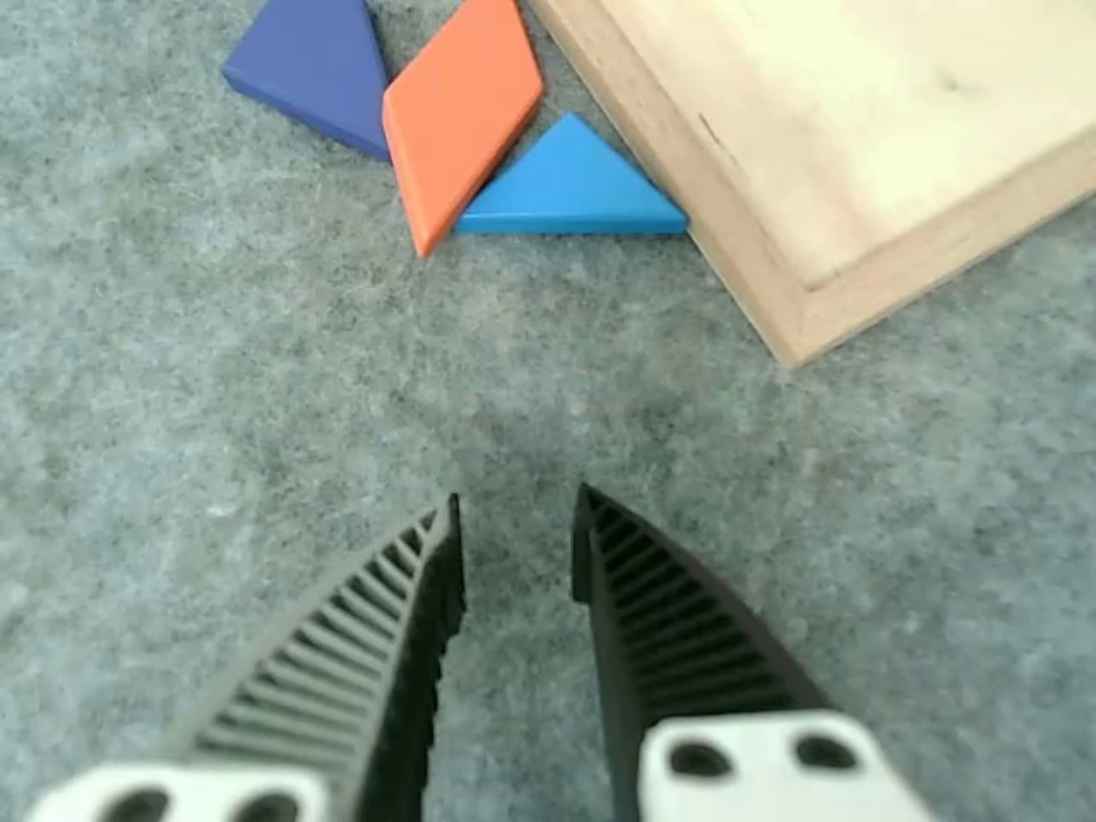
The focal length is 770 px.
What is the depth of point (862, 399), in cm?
15.2
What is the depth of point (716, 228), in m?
0.16
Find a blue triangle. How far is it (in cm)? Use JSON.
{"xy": [569, 187], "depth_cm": 15.5}
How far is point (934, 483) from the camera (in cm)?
14.8
